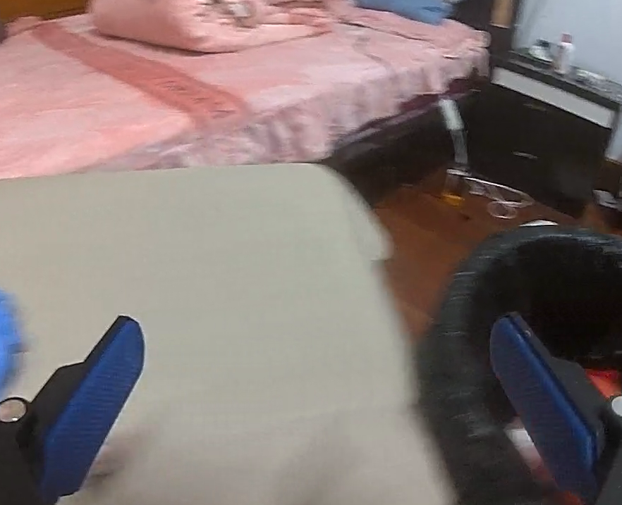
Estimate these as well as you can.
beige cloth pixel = (190, 278)
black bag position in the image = (465, 299)
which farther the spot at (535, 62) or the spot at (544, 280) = the spot at (535, 62)
